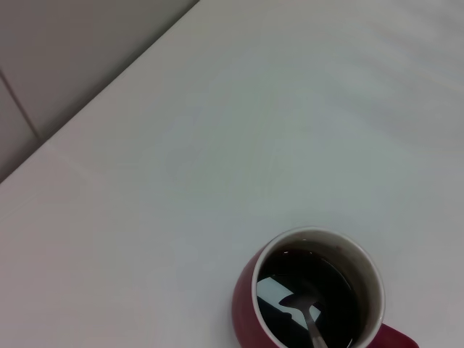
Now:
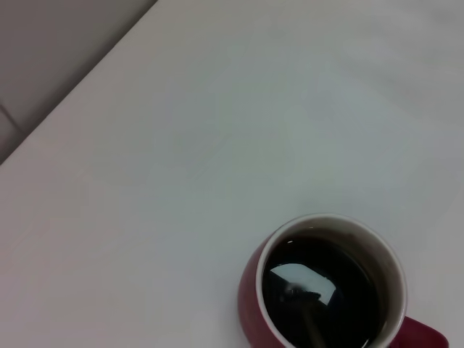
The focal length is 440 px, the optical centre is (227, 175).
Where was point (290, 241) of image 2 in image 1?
[285, 252]
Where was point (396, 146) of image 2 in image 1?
[382, 171]
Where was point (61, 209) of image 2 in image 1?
[73, 213]
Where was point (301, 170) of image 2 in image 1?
[296, 188]
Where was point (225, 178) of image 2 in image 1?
[225, 192]
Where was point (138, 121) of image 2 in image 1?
[147, 135]
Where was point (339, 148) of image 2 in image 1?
[331, 171]
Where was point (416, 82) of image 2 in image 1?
[403, 115]
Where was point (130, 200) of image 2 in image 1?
[137, 207]
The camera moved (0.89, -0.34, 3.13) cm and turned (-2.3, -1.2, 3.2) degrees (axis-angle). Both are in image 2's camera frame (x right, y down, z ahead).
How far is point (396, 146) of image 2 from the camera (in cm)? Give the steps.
Match in image 1: (382, 171)
Lens distortion: small
Without the rotation = (382, 171) rotated by (2.3, 1.2, -3.2) degrees = (392, 144)
Shift in x = 392 - 396 = -4 px, too small to triangulate
Depth ~ 36.7 cm
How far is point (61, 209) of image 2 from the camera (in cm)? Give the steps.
Match in image 1: (73, 213)
Lens distortion: small
Without the rotation = (73, 213) rotated by (2.3, 1.2, -3.2) degrees = (86, 203)
Shift in x = 86 - 61 = 25 px
Pixels from centre = 86 - 227 = -141 px
Depth = (focal length * move right - pixels from centre * move ahead) / shift = (440 * 0.89 - (-141) * 3.13) / 25 = (391.6 - (-441.33)) / 25 = 832.93 / 25 = 33.3 cm
